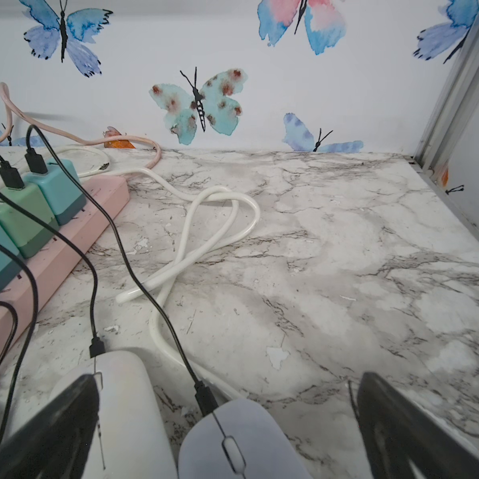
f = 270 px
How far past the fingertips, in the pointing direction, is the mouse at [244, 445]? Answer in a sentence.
Depth-wise, along the approach, the mouse at [244, 445] lies in front of the fingers by 1.1 cm.
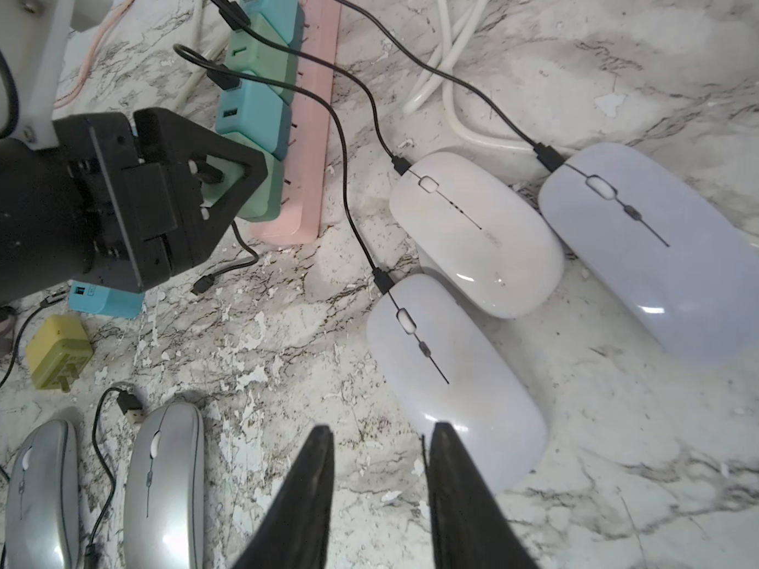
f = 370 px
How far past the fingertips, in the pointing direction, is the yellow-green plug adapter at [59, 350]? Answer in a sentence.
Depth-wise, along the approach, the yellow-green plug adapter at [59, 350] lies in front of the fingers by 16.6 cm.
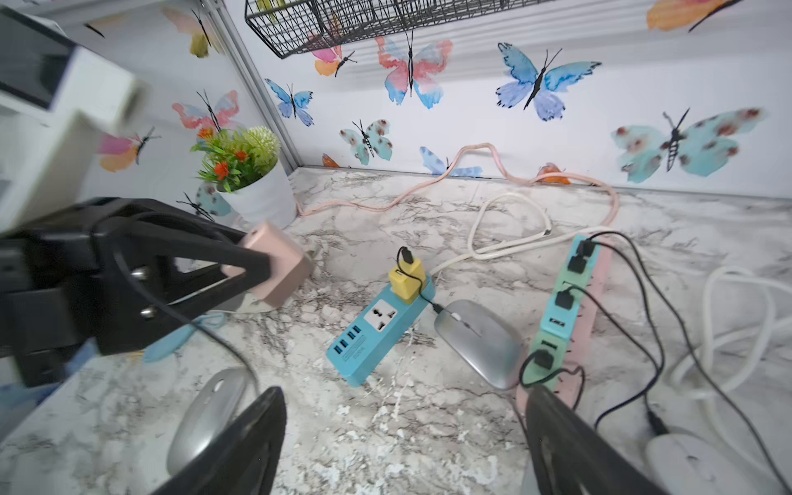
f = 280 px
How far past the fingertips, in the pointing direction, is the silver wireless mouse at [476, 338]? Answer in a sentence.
Depth-wise, along the approach, the silver wireless mouse at [476, 338] lies in front of the fingers by 18.5 cm.
